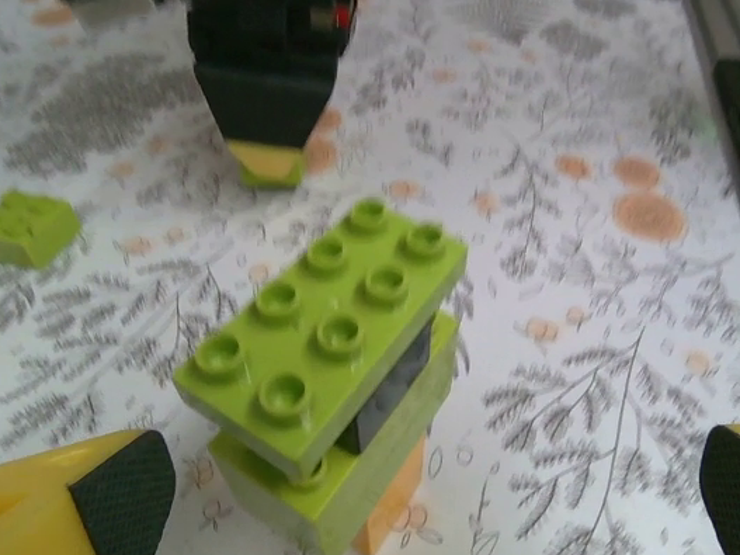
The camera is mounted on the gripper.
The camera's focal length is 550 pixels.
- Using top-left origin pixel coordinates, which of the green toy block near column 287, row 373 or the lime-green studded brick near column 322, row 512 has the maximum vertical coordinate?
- The lime-green studded brick
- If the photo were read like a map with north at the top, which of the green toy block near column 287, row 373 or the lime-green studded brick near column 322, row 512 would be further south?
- The lime-green studded brick
